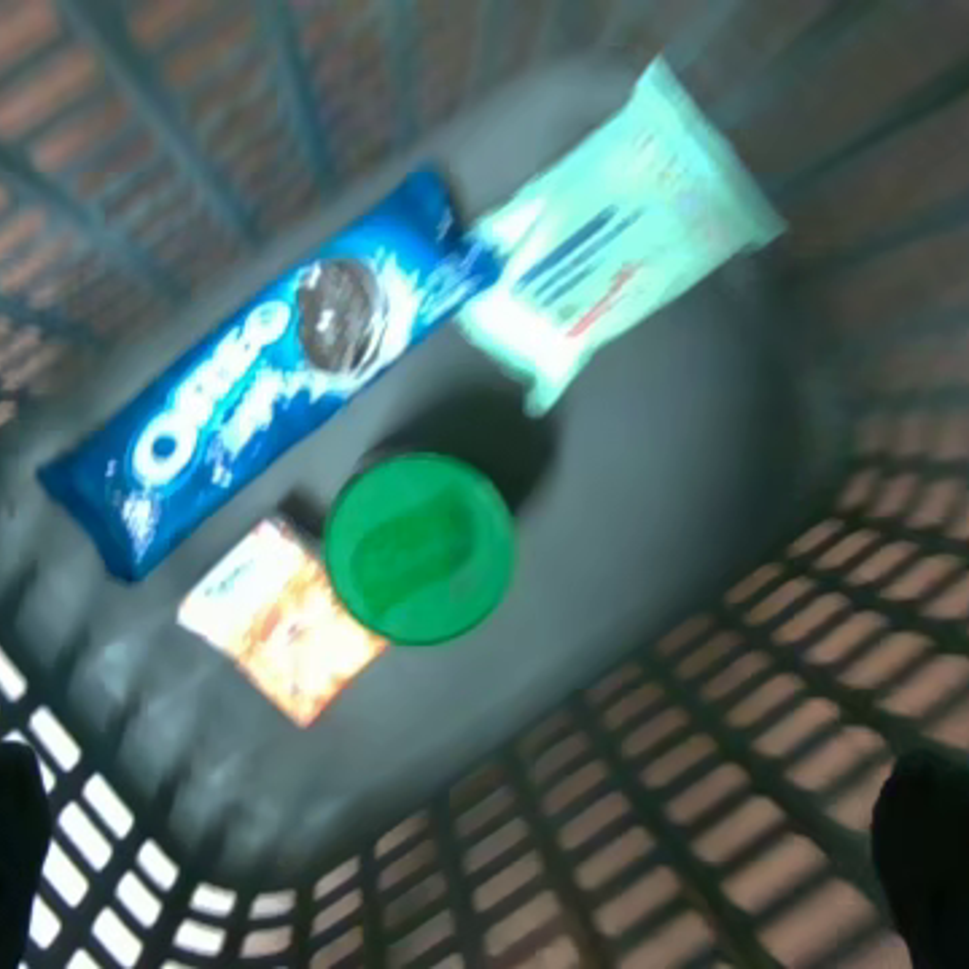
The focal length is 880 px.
- Which way would a fan aimed from the Oreo pack at pixel (254, 388) at the pale green packet at pixel (644, 211) push the air, left or right as seen by the camera?
A. left
B. right
- B
- To tow the Oreo pack at pixel (254, 388) toward the nearer side edge of the picture, do you pull it right?
A. yes
B. no
- B
- In the camera's view, shifting the gripper which way, right or left, would widen the sideways gap to the pale green packet at pixel (644, 211)?
A. left
B. right
- A
